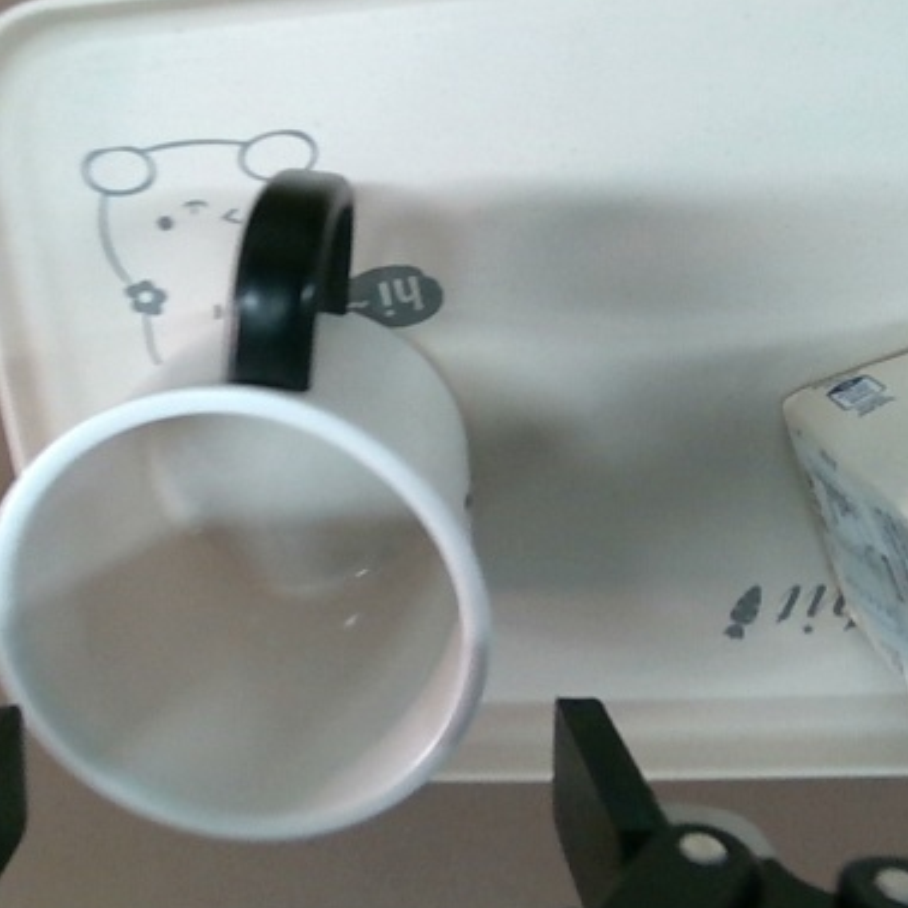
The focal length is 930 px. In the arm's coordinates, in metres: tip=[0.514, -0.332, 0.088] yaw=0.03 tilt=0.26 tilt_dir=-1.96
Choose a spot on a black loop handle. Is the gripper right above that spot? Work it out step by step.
Black loop handle: at (299, 241)
Spot straight below the gripper: (350, 488)
Gap right in the picture: about -0.001 m
Gap up in the picture: about 0.080 m
Picture right, in the arm's axes = (cos(yaw), sin(yaw)) = (cos(0.03), sin(0.03)) = (1.000, 0.030)
Picture up, in the arm's axes = (-sin(yaw), cos(yaw)) = (-0.030, 1.000)
Move = gap right * picture right + gap up * picture up = -0.001 * (1.000, 0.030) + 0.080 * (-0.030, 1.000) = (-0.003, 0.080) m
New position = tip + move = (0.514, -0.332) + (-0.003, 0.080) = (0.511, -0.252) m
Length of the move = sqrt((-0.003)^2 + 0.080^2) = 0.080 m
Lined up (within 0.02 m)? 0.080 >= 0.02, so no
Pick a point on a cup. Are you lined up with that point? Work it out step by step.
Cup: at (234, 596)
Spot straight below the gripper: (350, 488)
Gap right in the picture: about -0.030 m
Gap up in the picture: about -0.025 m
Picture right, in the arm's axes = (cos(yaw), sin(yaw)) = (cos(0.03), sin(0.03)) = (1.000, 0.030)
Picture up, in the arm's axes = (-sin(yaw), cos(yaw)) = (-0.030, 1.000)
Move = gap right * picture right + gap up * picture up = -0.030 * (1.000, 0.030) + (-0.025) * (-0.030, 1.000) = (-0.029, -0.026) m
New position = tip + move = (0.514, -0.332) + (-0.029, -0.026) = (0.485, -0.358) m
Length of the move = sqrt((-0.029)^2 + (-0.026)^2) = 0.039 m
Lined up (within 0.02 m)? 0.039 >= 0.02, so no
